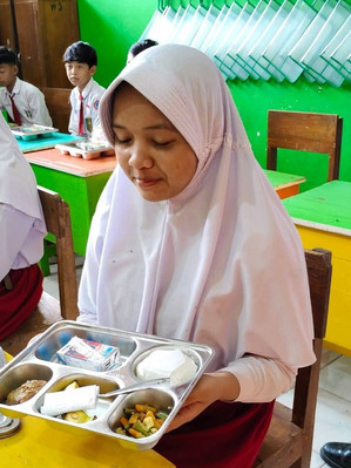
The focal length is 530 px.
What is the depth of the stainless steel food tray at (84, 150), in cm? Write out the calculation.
Opposite edges: (55, 146), (113, 153)
Physical size ~ 34.9 cm
Size in pixels = sqrt((113 - 55)**2 + (153 - 146)**2) = 58 px
Depth = focal length * physical size / size in pixels = 530 * 34.9 / 58 = 318.9 cm
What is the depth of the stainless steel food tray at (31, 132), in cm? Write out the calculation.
Opposite edges: (12, 134), (57, 130)
Physical size ~ 31.8 cm
Size in pixels = sqrt((57 - 12)**2 + (134 - 130)**2) = 45 px
Depth = focal length * physical size / size in pixels = 530 * 31.8 / 45 = 374.5 cm
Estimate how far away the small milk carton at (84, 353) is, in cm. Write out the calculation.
Opposite edges: (61, 347), (117, 363)
Physical size ~ 9.6 cm
Size in pixels = sqrt((117 - 61)**2 + (363 - 347)**2) = 58 px
Depth = focal length * physical size / size in pixels = 530 * 9.6 / 58 = 87.7 cm
